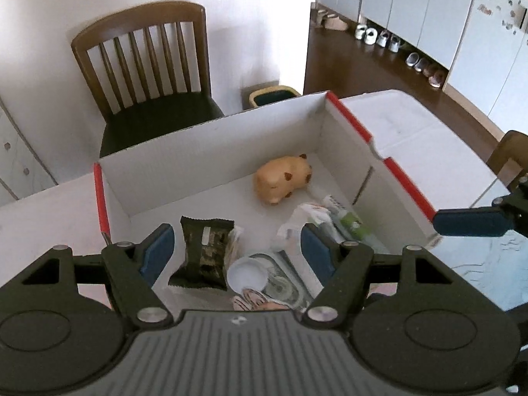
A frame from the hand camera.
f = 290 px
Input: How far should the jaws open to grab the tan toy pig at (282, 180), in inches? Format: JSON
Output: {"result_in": 1.8}
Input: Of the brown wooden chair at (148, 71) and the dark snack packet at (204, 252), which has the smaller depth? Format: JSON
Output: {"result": "dark snack packet"}
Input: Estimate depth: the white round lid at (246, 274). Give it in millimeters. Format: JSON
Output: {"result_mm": 267}
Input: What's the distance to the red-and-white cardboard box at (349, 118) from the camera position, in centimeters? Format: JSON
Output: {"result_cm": 30.1}
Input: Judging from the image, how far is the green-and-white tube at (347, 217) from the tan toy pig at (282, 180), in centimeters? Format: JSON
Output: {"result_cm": 8.8}
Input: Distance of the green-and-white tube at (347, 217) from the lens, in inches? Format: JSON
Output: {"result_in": 12.4}
